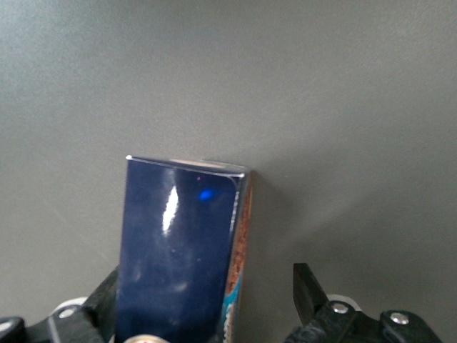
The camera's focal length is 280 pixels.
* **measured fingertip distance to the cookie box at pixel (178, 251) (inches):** 2.9
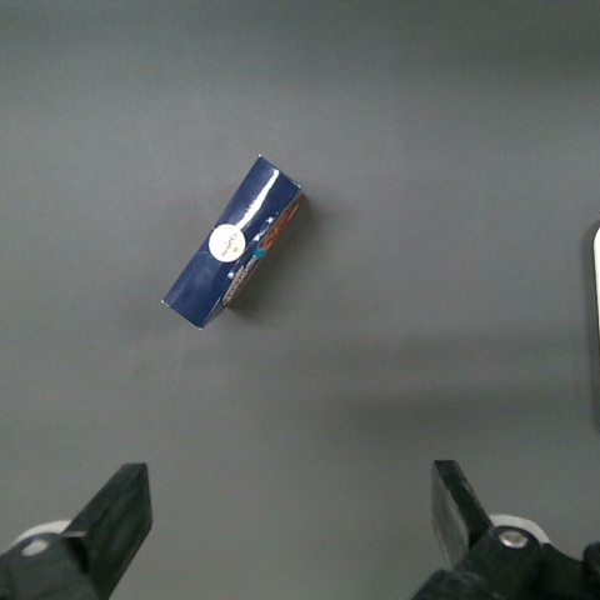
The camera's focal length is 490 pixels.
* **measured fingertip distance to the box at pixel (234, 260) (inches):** 11.1
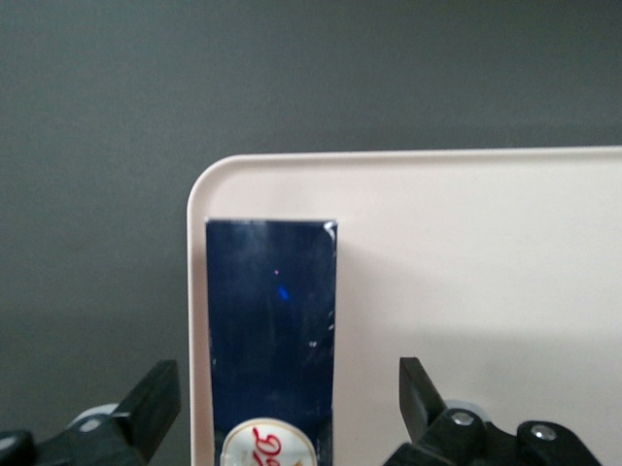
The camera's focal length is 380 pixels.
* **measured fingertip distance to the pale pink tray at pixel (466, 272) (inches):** 5.6
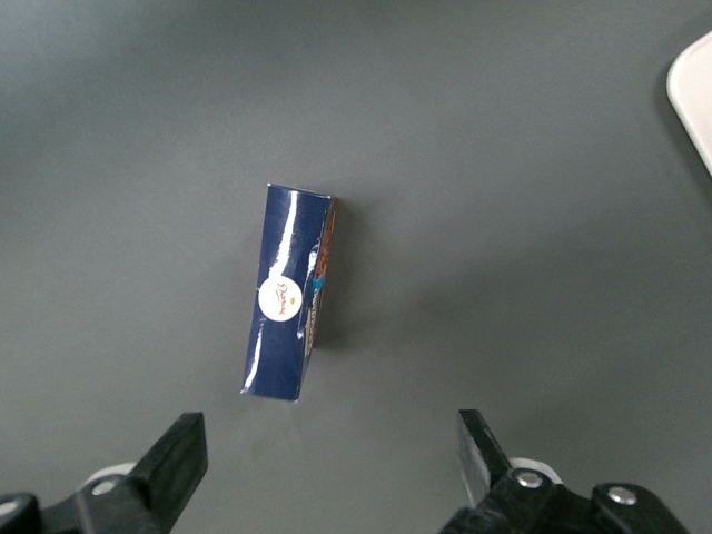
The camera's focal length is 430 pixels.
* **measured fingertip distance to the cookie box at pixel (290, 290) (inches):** 5.3
